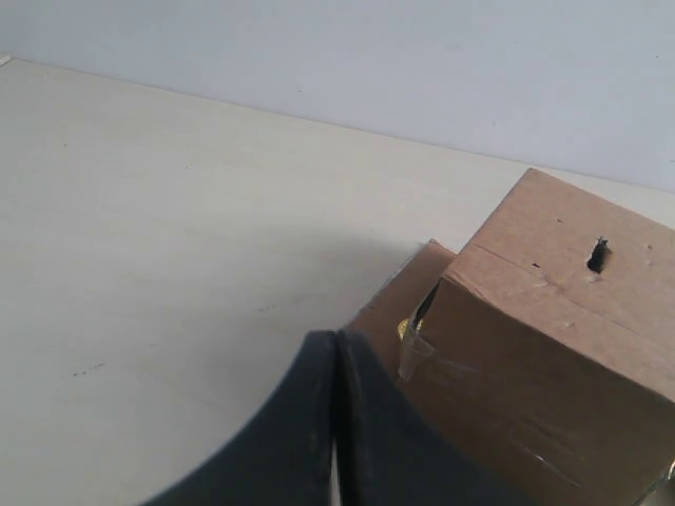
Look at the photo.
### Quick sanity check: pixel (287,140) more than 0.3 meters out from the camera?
Yes

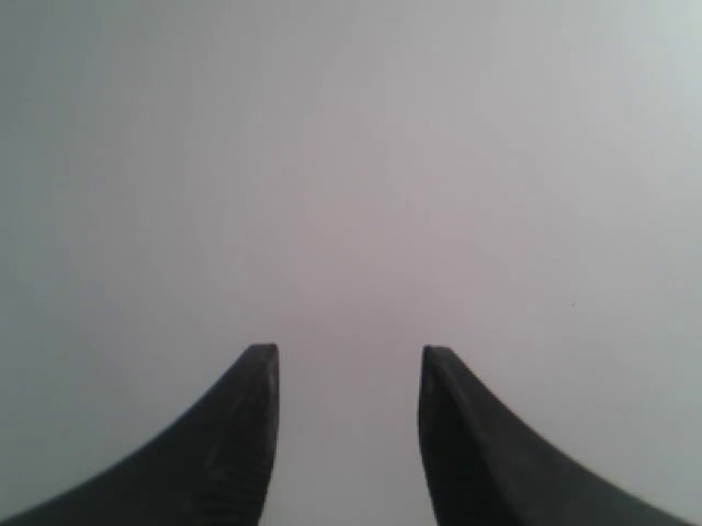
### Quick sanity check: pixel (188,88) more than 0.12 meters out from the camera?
Yes

